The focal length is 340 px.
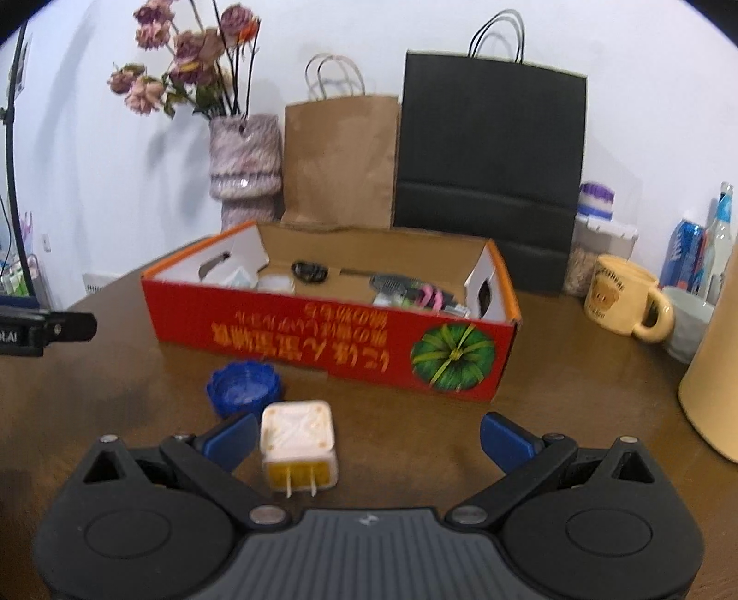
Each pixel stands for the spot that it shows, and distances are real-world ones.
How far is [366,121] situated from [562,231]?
1.096 feet

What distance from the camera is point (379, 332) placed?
23.8cm

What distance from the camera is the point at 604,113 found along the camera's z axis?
0.38 meters

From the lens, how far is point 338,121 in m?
0.47

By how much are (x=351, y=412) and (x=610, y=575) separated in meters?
0.21

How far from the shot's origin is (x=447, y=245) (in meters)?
0.42

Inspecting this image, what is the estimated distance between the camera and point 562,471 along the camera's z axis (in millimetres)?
74

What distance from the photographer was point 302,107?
19.18 inches

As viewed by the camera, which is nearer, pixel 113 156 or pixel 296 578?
pixel 296 578

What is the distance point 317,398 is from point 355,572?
212 mm

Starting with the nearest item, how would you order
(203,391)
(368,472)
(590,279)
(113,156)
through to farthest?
(368,472) → (203,391) → (590,279) → (113,156)

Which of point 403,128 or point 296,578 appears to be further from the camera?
point 403,128

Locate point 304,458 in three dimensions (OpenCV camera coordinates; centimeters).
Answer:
(-3.4, 6.4, 16.4)

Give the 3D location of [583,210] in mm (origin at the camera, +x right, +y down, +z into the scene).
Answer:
(296, -171, 389)

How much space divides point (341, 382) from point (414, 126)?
355 millimetres

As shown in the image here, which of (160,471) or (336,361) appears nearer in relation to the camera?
(160,471)

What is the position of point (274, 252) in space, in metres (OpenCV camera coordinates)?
(-0.142, -0.118, 0.481)

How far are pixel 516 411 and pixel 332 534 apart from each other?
227mm

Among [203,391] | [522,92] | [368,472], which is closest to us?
[368,472]

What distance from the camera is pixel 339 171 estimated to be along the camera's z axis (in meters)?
0.50

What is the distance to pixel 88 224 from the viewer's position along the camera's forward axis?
0.83 meters

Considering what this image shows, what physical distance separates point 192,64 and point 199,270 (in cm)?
32.8

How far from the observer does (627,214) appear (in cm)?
44.8
